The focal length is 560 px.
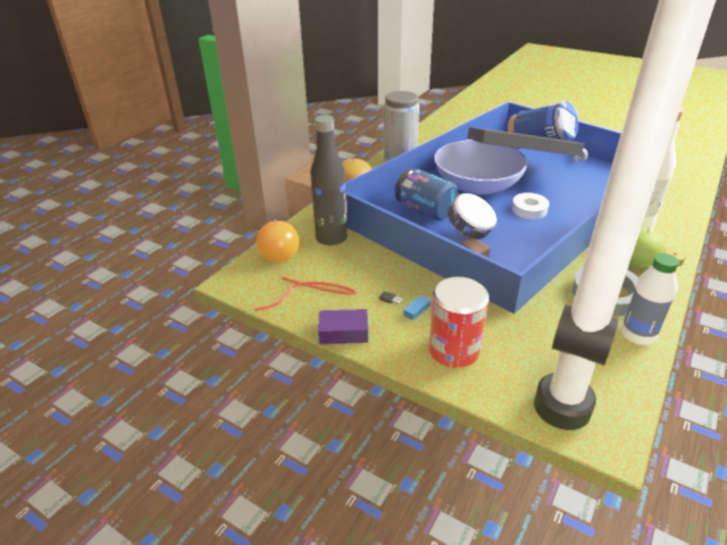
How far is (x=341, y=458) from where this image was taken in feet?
5.69

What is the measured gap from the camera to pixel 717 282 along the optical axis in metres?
2.40

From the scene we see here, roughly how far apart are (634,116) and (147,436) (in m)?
1.74

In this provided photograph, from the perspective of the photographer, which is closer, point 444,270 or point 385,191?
point 444,270

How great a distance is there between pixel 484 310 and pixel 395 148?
2.016 ft

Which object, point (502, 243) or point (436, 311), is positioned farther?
point (502, 243)

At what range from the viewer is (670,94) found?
1.609 ft

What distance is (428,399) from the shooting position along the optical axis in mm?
752

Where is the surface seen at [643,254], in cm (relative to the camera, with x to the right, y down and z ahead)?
(46.3, -2.9, 92.5)

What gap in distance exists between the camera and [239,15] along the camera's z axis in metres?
2.15

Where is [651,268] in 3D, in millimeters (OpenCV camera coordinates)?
(394, -5, 766)

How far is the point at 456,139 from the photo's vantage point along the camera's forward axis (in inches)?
50.22

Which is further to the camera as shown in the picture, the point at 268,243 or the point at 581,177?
the point at 581,177

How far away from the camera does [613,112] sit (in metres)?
1.51

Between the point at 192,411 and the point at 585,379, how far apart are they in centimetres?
152.6

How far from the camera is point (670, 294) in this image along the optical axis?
2.486ft

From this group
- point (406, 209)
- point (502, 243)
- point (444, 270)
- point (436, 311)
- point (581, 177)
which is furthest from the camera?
point (581, 177)

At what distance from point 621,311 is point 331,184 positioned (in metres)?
0.51

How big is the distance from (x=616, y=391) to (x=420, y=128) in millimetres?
901

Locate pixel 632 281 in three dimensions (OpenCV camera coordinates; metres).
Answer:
(0.429, 0.014, 0.894)

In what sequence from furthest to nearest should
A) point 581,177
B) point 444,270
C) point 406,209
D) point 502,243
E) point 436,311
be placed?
point 581,177 → point 406,209 → point 502,243 → point 444,270 → point 436,311

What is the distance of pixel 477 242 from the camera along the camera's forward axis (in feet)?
3.23

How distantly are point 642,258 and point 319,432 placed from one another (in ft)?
3.94
